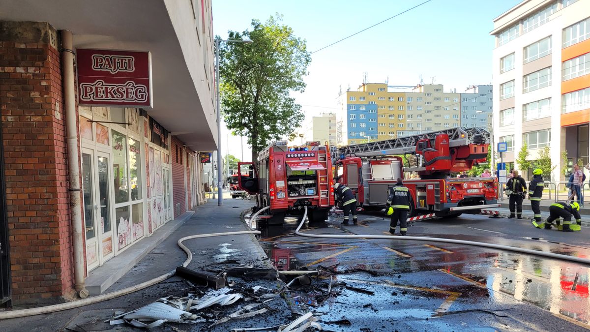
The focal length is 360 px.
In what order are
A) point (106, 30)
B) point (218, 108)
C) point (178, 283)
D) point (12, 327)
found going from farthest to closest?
point (218, 108), point (178, 283), point (106, 30), point (12, 327)

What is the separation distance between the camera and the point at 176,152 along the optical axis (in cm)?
1534

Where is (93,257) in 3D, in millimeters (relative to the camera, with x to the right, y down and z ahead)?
(-2988, 1361, 5363)

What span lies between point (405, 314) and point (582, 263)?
12.9 feet

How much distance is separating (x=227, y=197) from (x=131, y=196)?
29.6 meters

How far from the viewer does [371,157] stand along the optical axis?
16312 mm

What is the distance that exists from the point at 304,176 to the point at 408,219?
3743mm

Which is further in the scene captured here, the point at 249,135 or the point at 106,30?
the point at 249,135

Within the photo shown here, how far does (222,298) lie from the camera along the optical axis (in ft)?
13.8

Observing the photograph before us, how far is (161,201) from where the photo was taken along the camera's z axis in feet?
35.9

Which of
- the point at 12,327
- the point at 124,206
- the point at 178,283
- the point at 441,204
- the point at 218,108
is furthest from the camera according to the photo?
the point at 218,108

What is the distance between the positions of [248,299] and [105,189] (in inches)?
131

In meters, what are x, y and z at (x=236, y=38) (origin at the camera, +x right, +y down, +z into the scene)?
(-4.36, -9.45, 26.89)

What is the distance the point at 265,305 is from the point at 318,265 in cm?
248

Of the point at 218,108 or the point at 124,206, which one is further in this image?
the point at 218,108

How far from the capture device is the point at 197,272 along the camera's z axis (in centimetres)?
518

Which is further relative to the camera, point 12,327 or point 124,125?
point 124,125

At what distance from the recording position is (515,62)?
3650cm

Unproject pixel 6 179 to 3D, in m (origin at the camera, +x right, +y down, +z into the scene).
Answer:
(-3.24, 0.15, 4.07)

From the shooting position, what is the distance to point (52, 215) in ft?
13.6

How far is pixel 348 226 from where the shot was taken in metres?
11.9

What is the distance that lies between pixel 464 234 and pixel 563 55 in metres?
29.7

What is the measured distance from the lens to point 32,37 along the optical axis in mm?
4082
